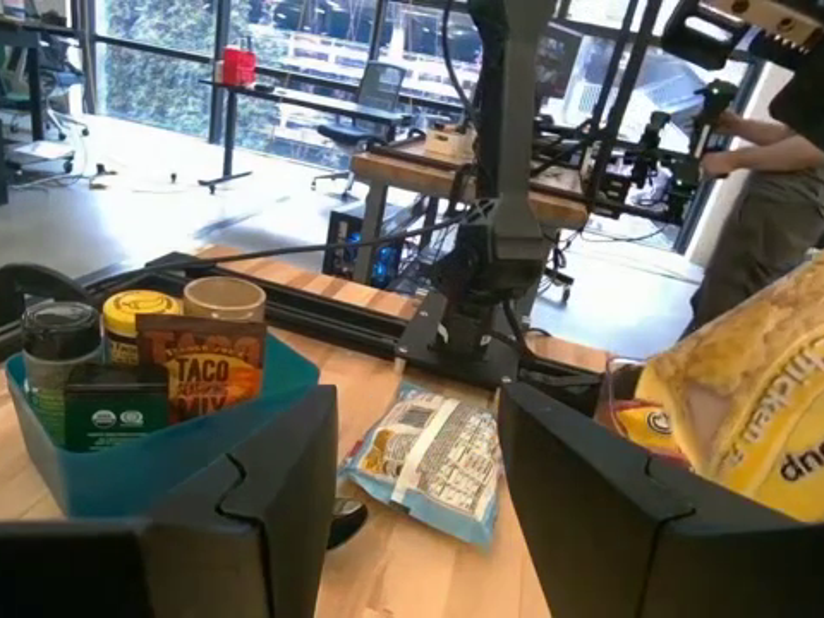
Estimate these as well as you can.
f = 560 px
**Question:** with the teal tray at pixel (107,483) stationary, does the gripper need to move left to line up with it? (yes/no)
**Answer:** yes

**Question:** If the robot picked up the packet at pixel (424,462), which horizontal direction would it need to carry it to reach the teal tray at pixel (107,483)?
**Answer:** left

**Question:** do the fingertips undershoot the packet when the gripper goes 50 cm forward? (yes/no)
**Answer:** no

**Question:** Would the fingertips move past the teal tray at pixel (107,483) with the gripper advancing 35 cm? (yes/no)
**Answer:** yes

